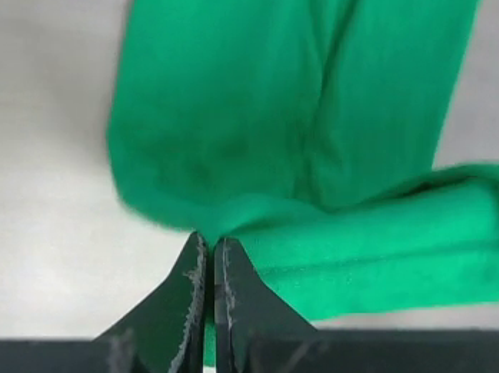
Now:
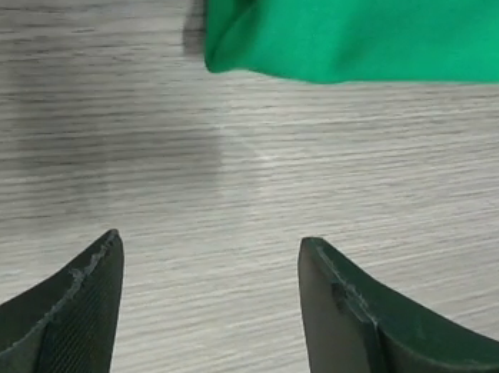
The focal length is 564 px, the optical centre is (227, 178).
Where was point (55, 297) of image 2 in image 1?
on the gripper
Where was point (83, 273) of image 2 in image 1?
on the gripper
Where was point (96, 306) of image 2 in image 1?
on the gripper
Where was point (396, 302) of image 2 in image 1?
on the gripper
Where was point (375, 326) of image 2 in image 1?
on the gripper
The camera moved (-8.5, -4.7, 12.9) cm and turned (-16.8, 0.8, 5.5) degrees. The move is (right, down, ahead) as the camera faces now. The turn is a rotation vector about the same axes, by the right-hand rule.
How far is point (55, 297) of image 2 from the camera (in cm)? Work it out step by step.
Match in image 1: it moves with the camera, so can't triangulate
Estimated depth ≈ 9.8 cm
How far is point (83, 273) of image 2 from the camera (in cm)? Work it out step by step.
Match in image 1: it moves with the camera, so can't triangulate
Estimated depth ≈ 11.1 cm
